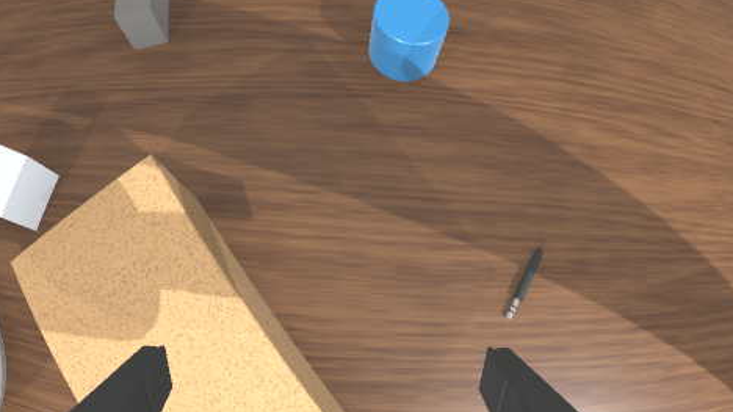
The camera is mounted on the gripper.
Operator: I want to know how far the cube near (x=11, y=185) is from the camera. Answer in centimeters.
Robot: 22.4
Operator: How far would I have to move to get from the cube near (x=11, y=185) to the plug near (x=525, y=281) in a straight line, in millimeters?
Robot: 332
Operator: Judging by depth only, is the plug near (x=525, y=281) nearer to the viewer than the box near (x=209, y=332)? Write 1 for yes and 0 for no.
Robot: 0
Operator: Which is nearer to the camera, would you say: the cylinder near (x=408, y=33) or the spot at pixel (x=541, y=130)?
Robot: cylinder near (x=408, y=33)
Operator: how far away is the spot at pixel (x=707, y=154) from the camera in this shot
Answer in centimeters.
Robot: 31.9
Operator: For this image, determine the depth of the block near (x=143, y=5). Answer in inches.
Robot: 10.4
